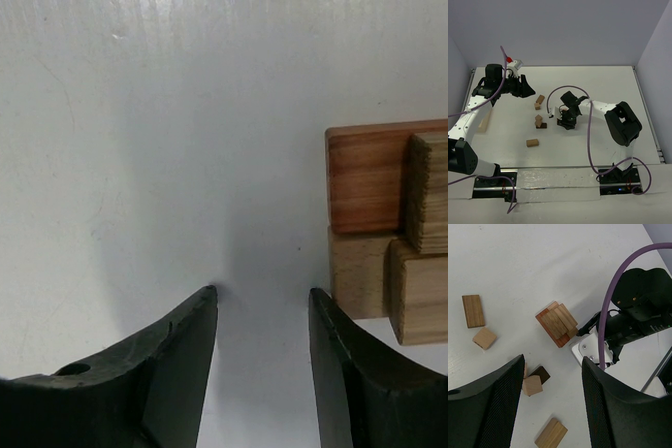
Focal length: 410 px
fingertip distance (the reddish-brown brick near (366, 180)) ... 5.9 cm
